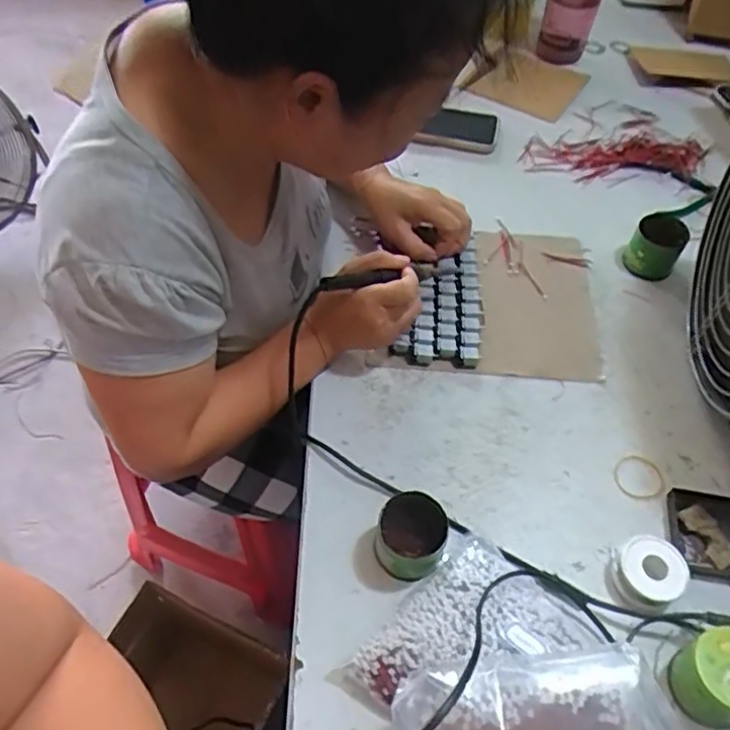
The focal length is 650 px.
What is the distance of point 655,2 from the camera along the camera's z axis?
115.7cm

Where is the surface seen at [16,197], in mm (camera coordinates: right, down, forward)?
(-1028, -494, 1907)

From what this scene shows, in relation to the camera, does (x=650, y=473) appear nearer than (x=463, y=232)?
Yes

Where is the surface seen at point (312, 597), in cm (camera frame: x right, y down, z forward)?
(-4.3, 18.9, 52.7)

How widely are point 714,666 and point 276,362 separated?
42.7 centimetres

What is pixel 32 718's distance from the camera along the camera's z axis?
0.290 metres

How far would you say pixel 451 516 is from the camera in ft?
1.865

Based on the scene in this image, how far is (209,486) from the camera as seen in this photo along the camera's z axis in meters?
0.790

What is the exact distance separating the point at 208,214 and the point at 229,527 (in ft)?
3.281

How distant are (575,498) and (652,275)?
0.305 metres

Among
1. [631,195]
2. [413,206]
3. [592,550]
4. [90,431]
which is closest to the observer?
[592,550]

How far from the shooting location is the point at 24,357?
156.9 cm

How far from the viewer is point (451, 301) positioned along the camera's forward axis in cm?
70.5

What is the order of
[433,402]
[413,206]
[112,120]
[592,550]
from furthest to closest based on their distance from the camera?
[413,206]
[433,402]
[592,550]
[112,120]

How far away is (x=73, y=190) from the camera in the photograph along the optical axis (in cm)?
49.6

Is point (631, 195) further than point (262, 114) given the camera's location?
Yes

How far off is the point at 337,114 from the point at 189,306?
0.186 metres

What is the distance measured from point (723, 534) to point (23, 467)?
1.372 m

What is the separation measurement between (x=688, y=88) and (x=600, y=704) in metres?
0.931

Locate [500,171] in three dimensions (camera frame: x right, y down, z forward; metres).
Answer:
(0.180, -0.256, 0.853)

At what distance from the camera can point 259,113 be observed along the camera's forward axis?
1.707ft

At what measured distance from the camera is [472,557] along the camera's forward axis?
51.5 cm

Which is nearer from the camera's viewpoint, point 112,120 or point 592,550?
point 112,120
